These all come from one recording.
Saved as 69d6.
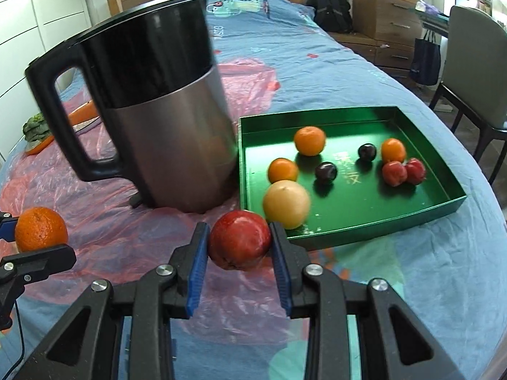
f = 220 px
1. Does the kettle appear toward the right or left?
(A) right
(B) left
B
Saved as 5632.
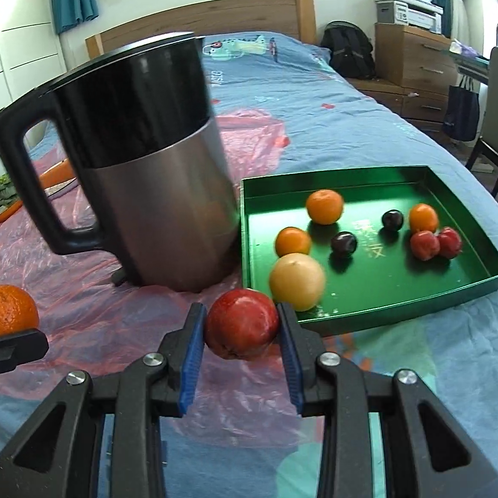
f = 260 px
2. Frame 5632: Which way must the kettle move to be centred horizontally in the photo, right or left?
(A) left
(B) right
B
